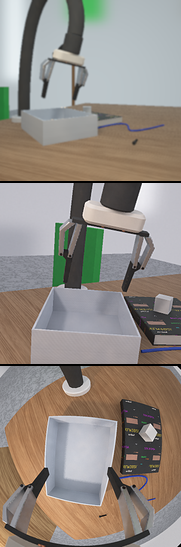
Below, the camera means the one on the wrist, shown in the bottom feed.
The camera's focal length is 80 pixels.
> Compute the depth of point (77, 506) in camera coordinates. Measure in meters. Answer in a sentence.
I'd estimate 0.260 m.
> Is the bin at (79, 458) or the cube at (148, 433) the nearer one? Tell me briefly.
The cube, I think.
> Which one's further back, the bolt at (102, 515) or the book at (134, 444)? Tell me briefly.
Looks like the bolt.
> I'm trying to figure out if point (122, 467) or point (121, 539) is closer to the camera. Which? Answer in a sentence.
Point (122, 467) is closest.
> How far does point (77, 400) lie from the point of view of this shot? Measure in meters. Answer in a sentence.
I'd say 0.203 m.
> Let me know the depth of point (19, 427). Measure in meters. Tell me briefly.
Roughly 0.218 m.
